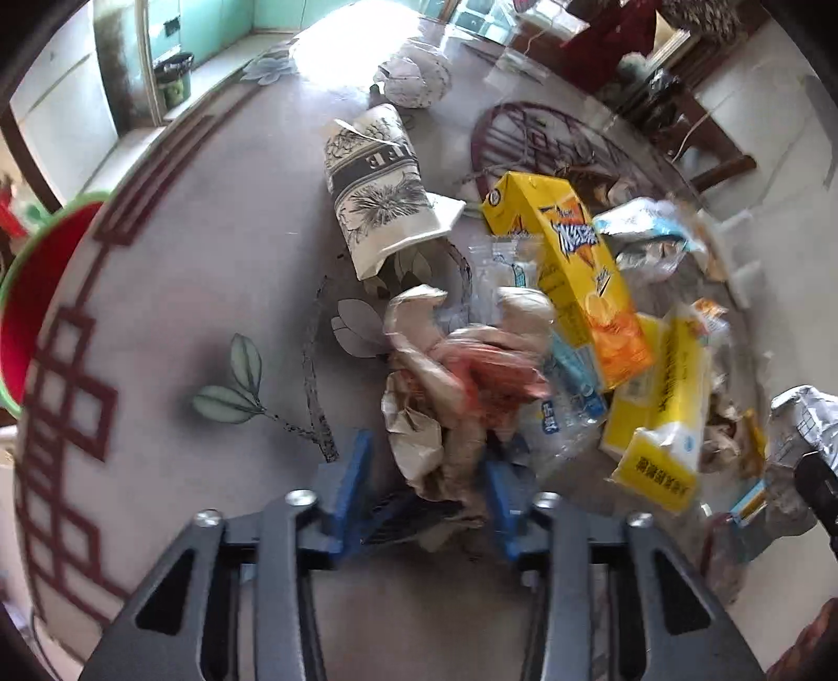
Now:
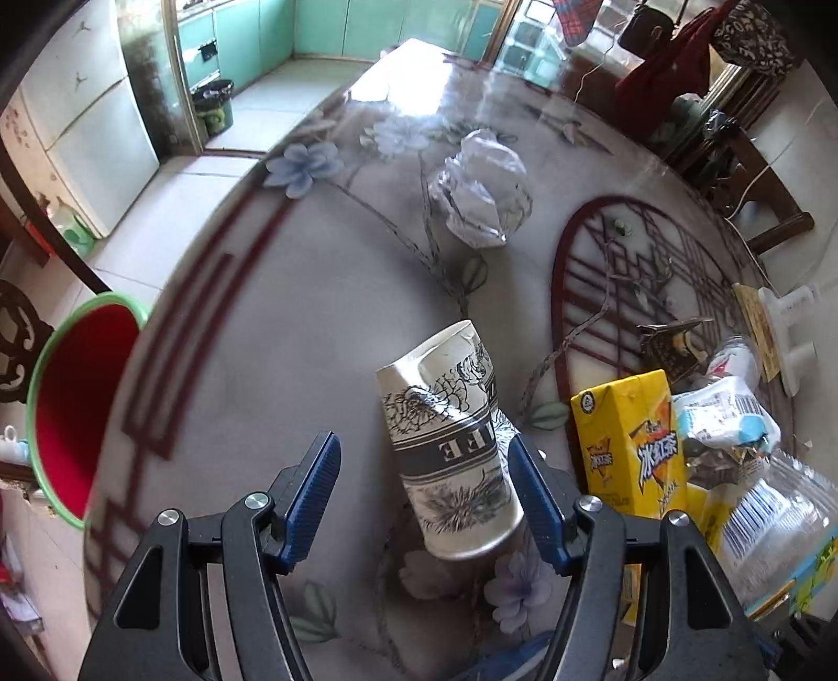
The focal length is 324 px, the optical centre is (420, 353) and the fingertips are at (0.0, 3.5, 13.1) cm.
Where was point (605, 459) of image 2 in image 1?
[522, 236]
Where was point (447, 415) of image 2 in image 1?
[374, 140]
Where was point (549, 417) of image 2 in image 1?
[473, 210]
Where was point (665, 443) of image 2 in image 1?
[583, 231]
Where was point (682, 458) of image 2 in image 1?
[607, 253]
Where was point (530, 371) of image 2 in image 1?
[452, 179]
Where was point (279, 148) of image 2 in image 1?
[253, 61]
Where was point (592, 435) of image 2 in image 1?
[505, 224]
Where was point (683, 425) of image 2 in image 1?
[599, 226]
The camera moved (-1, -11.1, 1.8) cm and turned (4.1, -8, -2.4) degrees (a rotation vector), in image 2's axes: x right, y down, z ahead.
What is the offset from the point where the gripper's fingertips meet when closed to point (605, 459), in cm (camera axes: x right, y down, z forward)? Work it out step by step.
Same point in image 1: (522, 236)
Lens distortion: too large to triangulate
Depth by eye: about 14.4 cm
Right of the camera: about 9.8 cm
Down from the camera: about 5.6 cm
Offset = (right, down, depth) - fingertips = (9.8, 5.6, 14.4) - (0.0, 3.5, 13.1) = (9.8, 2.1, 1.3) cm
Is that point where the fingertips would close? no
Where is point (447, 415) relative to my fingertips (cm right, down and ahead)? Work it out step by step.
Same point in image 1: (374, 140)
Lens distortion: too large to triangulate
Depth by eye: about 11.3 cm
Right of the camera = (x - centre x) * depth / focal length = (447 - 420) * 11.3 / 324 = 0.9 cm
Down from the camera = (y - centre y) * depth / focal length = (415 - 353) * 11.3 / 324 = 2.2 cm
Offset = (right, down, depth) - fingertips = (0.9, 2.2, 11.3) - (0.0, 3.5, 13.1) = (0.9, -1.3, -1.8) cm
Is that point where the fingertips would close? maybe
